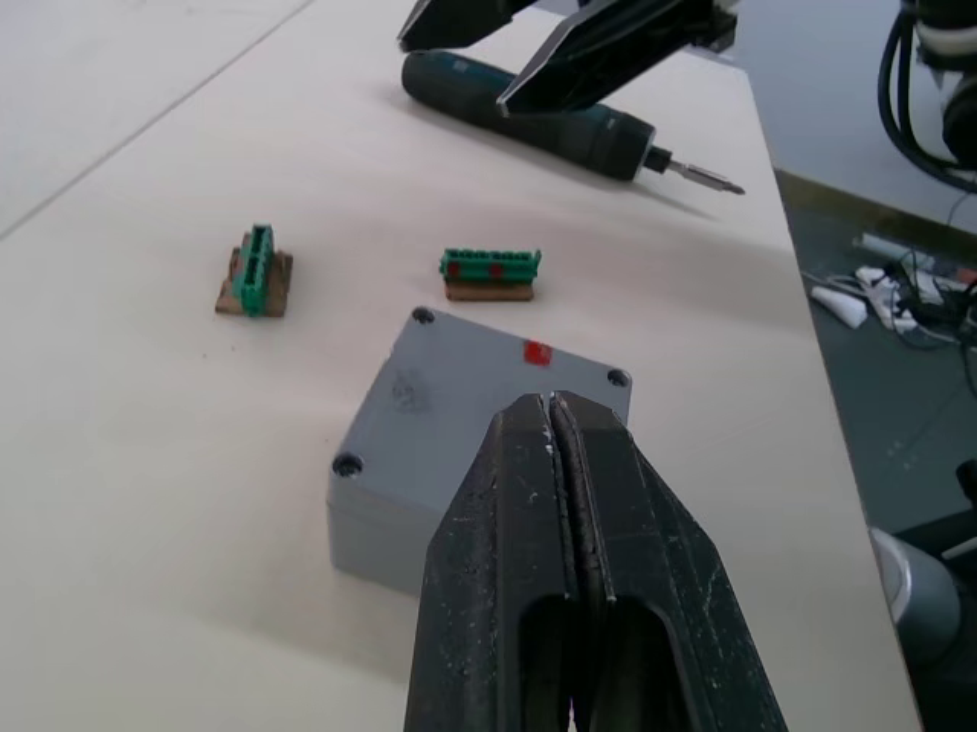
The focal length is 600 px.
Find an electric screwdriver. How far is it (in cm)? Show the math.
Pixel: (599, 138)
Edges: (403, 69), (742, 190)
Size in pixels = √((742 - 403)² + (190 - 69)²) = 360 px
True size ≈ 21.8 cm
Distance = focal length × true size / size in pixels = 600 × 21.8 / 360 = 36.3 cm
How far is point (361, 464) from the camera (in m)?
0.146
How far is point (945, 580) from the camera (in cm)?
32.5
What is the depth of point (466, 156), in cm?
35.2
